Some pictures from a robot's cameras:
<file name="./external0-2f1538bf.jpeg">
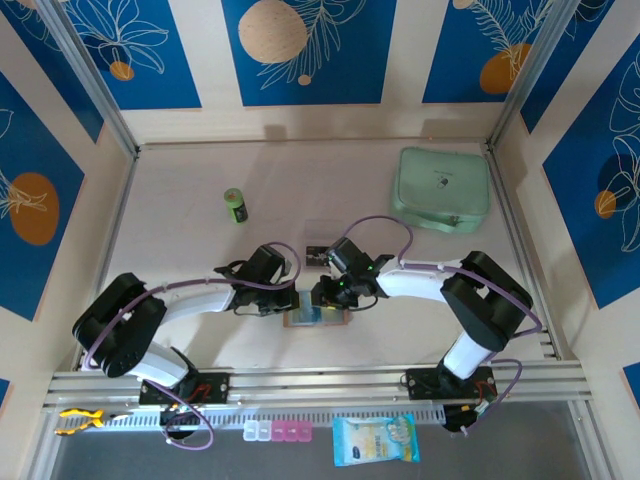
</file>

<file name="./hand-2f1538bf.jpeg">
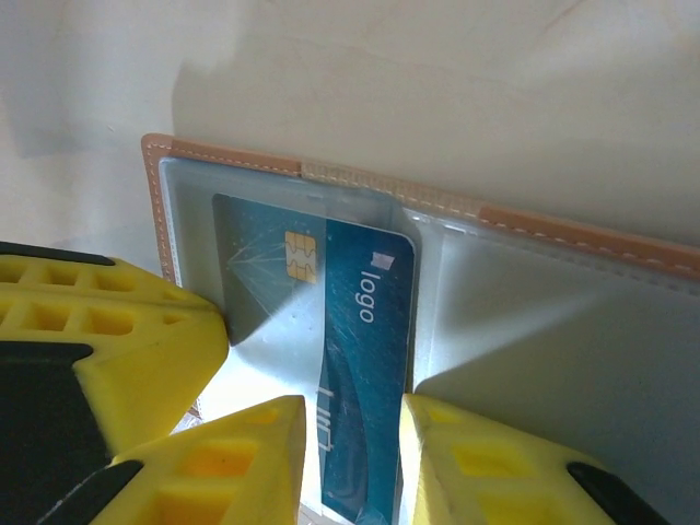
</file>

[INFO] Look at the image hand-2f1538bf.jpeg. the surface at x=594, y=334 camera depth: 7.0 centimetres
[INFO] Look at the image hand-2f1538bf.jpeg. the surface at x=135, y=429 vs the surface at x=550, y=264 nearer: The surface at x=550, y=264
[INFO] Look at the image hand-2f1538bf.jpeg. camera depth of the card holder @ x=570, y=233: 6.7 centimetres
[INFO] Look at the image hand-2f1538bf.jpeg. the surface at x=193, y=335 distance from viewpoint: 10.7 centimetres
